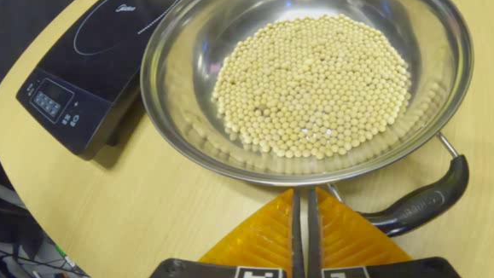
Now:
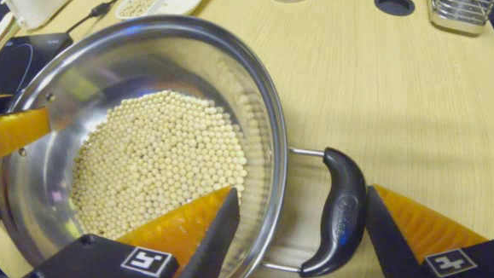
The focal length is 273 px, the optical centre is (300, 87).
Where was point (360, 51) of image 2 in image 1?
[487, 8]
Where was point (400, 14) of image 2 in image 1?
out of view
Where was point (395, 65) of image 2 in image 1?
out of view
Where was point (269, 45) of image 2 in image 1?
out of view
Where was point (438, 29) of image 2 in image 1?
out of view
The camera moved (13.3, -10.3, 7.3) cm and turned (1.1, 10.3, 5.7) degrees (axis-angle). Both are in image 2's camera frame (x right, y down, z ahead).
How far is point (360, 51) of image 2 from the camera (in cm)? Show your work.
Same point in image 1: (487, 8)
Lens distortion: too large to triangulate
Depth ≈ 28.3 cm
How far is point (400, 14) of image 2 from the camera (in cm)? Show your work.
Same point in image 1: out of view, so can't triangulate
Depth ≈ 32.5 cm
